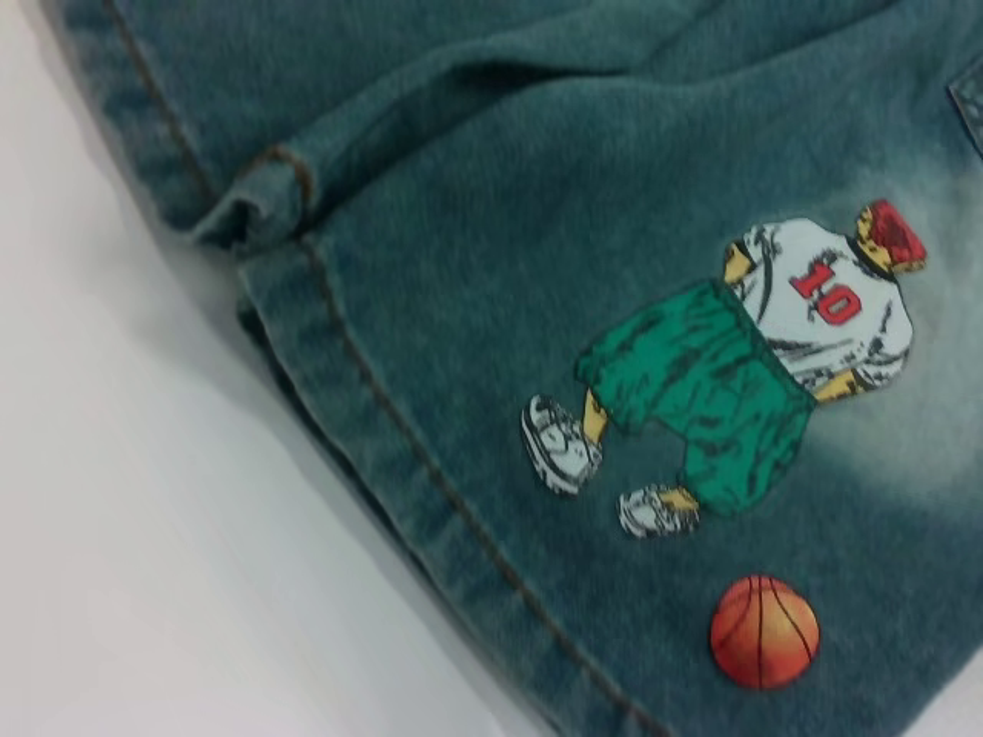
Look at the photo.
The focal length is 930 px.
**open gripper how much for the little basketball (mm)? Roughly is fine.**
The little basketball: about 27 millimetres.

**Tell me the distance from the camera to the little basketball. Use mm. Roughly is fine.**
The depth is 239 millimetres.

